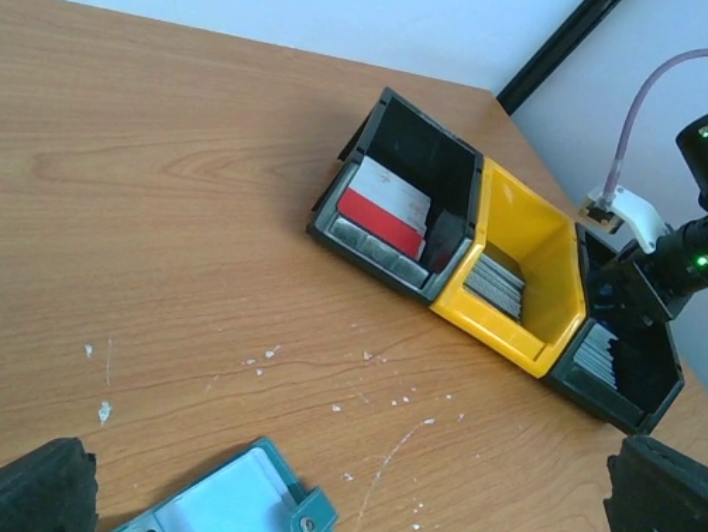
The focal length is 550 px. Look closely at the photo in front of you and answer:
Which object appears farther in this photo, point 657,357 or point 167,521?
point 657,357

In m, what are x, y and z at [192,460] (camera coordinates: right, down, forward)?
(-0.091, 0.110, 0.308)

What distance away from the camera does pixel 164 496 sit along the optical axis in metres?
0.289

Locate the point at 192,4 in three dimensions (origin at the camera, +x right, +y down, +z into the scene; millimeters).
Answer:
(-160, -258, 542)

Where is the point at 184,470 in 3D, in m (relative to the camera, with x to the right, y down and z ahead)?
(-0.095, 0.114, 0.302)

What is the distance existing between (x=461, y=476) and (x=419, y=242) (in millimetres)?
204

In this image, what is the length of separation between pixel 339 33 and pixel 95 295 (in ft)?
1.499

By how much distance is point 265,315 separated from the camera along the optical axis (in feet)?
1.298

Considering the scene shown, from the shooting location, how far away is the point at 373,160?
567mm

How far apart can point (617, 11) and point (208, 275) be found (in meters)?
0.720

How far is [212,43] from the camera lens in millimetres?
561

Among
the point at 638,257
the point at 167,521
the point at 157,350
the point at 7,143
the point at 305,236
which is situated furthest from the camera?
the point at 638,257

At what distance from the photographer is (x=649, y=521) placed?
8.3 centimetres

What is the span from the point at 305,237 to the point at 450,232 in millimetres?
124

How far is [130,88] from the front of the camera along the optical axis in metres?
0.458

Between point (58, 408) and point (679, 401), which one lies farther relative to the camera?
point (679, 401)

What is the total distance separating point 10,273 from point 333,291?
22.6 centimetres

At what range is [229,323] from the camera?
37.5 cm

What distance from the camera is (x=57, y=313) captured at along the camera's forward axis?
315mm

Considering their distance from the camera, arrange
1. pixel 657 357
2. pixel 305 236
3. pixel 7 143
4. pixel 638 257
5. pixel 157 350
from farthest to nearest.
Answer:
pixel 657 357, pixel 638 257, pixel 305 236, pixel 7 143, pixel 157 350

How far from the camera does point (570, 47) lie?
82.6 cm

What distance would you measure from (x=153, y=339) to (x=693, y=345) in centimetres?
69.5

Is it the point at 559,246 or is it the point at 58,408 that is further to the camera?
the point at 559,246
